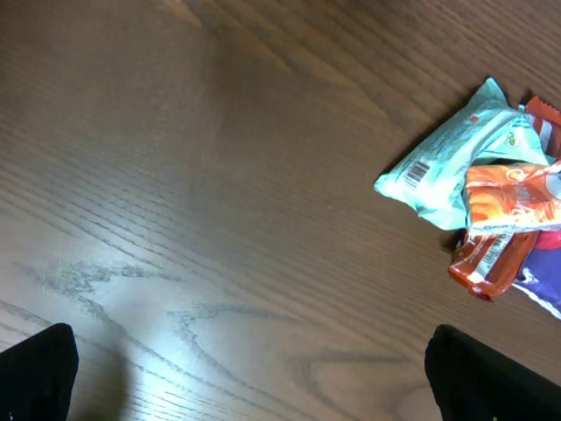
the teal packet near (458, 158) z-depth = 28.6 centimeters
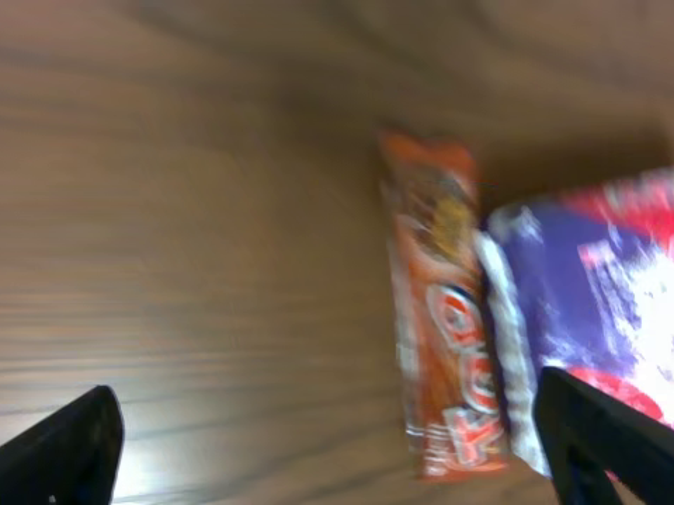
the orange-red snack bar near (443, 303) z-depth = 22.8 centimeters
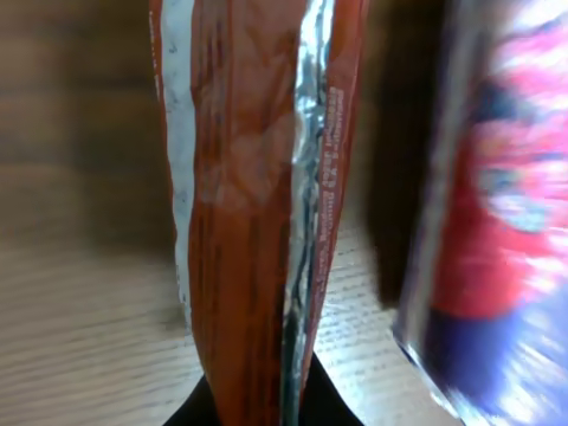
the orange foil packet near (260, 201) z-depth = 6.0 centimeters
